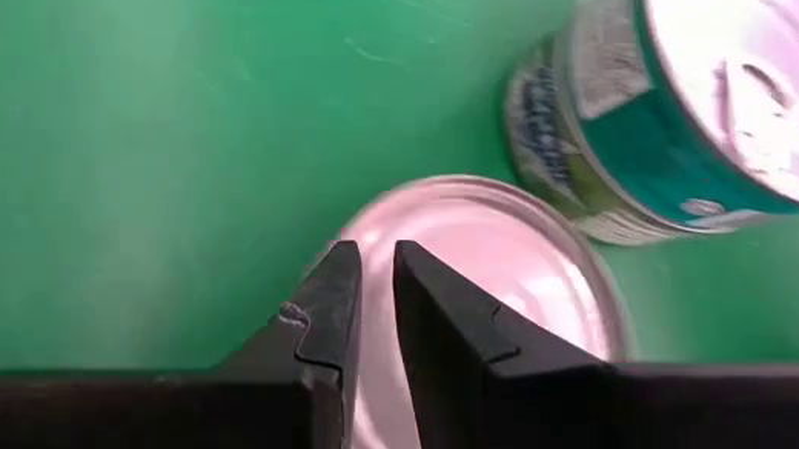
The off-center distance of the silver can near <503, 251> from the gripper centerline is 3 cm to the right.
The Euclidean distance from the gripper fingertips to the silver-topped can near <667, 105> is 8 cm.
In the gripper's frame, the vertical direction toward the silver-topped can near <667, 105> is up.
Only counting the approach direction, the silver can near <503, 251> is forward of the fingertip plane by 2 cm.
